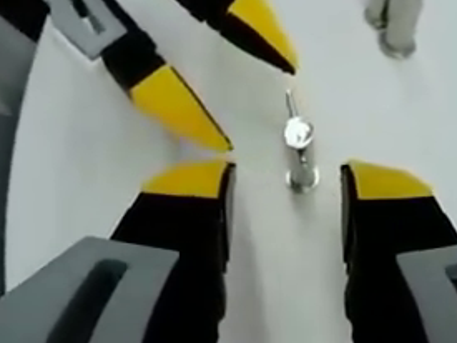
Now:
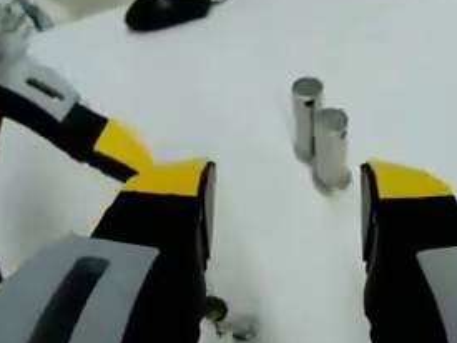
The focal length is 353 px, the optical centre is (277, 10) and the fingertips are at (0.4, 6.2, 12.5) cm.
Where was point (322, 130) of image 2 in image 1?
out of view
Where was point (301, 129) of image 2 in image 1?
out of view
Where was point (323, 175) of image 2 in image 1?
[391, 40]
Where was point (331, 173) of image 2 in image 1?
[399, 39]
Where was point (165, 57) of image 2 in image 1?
out of view
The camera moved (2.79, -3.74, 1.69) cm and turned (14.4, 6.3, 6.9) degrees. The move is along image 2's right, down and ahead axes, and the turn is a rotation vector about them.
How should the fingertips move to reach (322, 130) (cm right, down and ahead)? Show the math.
In image 1: out of view, so can't triangulate
Estimated depth ≈ 18.2 cm
Right of the camera ≈ 2.5 cm
Down from the camera ≈ 6.5 cm
From the fingertips = (right, down, depth) - fingertips = (2.5, 6.5, 18.2) - (0.4, 6.2, 12.5) = (2.1, 0.3, 5.7) cm
Is that point where the fingertips would close? no
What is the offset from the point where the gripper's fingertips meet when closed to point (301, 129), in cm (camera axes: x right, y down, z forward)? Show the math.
In image 1: out of view, so can't triangulate
Estimated depth ≈ 22.0 cm
Right of the camera ≈ 1.6 cm
Down from the camera ≈ 7.7 cm
From the fingertips = (right, down, depth) - fingertips = (1.6, 7.7, 22.0) - (0.4, 6.2, 12.5) = (1.2, 1.5, 9.5) cm
Is that point where the fingertips would close? no
